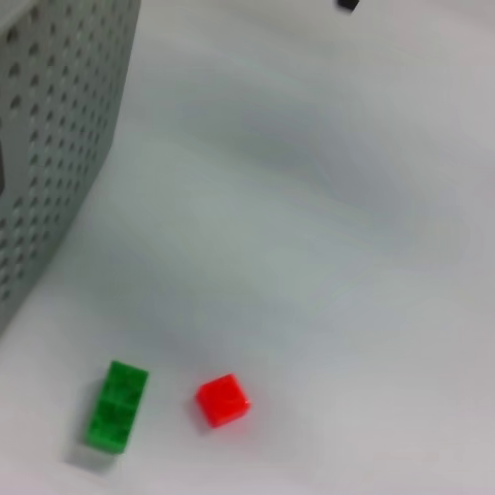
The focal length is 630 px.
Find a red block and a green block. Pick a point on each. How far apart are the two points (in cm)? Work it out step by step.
Red block: pixel (222, 399), depth ~ 24.6 cm
Green block: pixel (117, 407), depth ~ 23.3 cm
Offset in the image plane ~ 4.0 cm
Depth offset = 24.6 - 23.3 = 1.3 cm
Straight-line distance = sqrt(offset in the image plane**2 + depth offset**2) = sqrt(4.0**2 + 1.3**2) = 4.2 cm
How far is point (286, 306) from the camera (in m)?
0.28
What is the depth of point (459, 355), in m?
0.29
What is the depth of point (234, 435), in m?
0.25
